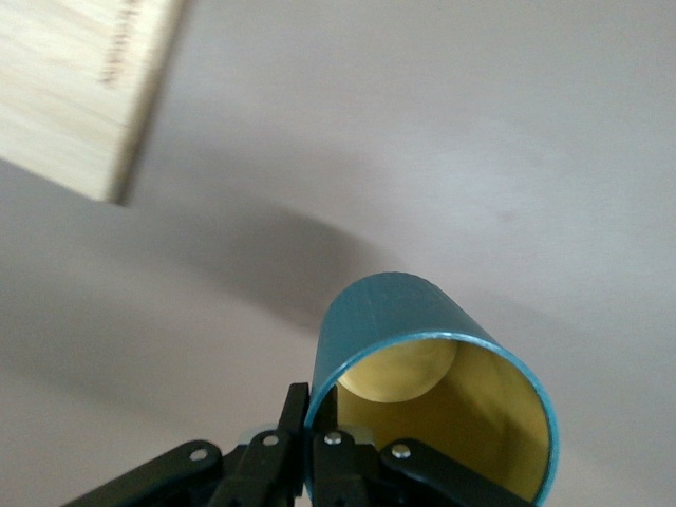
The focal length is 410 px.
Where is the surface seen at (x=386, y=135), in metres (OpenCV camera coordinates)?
(0.035, -0.092, 0.313)

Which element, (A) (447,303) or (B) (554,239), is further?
(B) (554,239)

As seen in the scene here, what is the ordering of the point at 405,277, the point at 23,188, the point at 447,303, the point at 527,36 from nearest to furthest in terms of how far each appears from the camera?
1. the point at 447,303
2. the point at 405,277
3. the point at 527,36
4. the point at 23,188

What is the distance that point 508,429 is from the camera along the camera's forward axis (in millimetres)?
159

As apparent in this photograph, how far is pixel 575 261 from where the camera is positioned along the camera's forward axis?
323 millimetres

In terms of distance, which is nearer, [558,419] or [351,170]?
[351,170]

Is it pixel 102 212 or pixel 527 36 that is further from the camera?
pixel 102 212

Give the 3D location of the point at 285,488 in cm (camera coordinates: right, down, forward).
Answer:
(-1.5, 6.2, 10.8)

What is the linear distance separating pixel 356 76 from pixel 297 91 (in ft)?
0.151

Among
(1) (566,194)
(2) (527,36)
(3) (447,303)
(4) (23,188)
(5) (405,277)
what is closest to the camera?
(3) (447,303)

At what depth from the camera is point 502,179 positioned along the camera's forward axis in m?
0.314

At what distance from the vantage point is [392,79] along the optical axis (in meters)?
0.305

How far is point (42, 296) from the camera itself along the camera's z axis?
357mm

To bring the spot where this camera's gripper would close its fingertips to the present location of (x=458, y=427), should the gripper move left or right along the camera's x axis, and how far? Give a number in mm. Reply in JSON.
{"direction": "right", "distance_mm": 65}

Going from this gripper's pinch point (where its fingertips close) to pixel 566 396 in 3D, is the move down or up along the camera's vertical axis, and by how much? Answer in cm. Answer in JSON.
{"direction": "down", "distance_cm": 6.1}

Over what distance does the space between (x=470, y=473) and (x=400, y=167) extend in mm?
250

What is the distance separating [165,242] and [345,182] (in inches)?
6.25

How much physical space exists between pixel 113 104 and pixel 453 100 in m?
0.255

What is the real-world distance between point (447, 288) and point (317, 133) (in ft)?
0.530

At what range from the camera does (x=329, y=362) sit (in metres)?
0.136

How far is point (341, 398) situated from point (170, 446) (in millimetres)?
257

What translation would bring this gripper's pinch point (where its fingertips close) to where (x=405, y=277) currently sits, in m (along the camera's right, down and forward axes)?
(0.042, -0.049, 0.034)

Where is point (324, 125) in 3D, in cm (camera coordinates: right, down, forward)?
(-1.2, -10.0, 31.4)

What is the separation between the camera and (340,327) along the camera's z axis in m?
0.156

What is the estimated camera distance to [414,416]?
20.6 centimetres

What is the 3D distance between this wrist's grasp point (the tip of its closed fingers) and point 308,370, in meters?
0.196

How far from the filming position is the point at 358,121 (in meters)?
0.312
